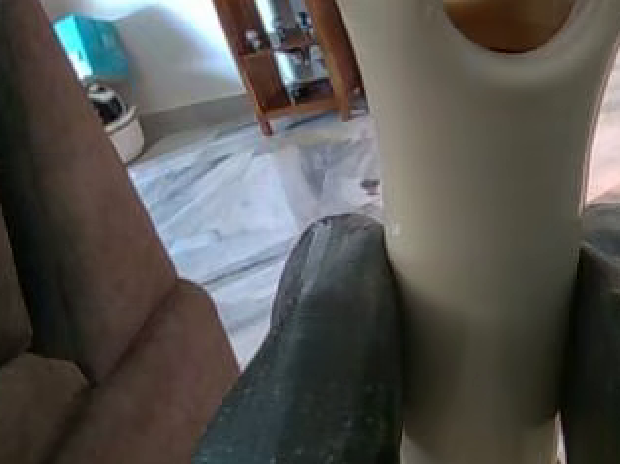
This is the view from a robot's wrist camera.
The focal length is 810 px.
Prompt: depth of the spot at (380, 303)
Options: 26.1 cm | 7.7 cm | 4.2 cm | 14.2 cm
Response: 7.7 cm

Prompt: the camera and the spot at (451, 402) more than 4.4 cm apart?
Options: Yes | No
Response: Yes

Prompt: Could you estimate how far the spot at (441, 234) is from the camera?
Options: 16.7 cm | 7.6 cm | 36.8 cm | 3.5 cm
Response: 7.6 cm

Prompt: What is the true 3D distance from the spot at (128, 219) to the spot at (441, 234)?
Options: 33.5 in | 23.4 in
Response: 33.5 in

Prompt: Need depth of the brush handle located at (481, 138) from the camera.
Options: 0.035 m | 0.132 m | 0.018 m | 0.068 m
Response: 0.068 m

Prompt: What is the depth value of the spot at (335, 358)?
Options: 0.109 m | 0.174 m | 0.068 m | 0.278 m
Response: 0.068 m

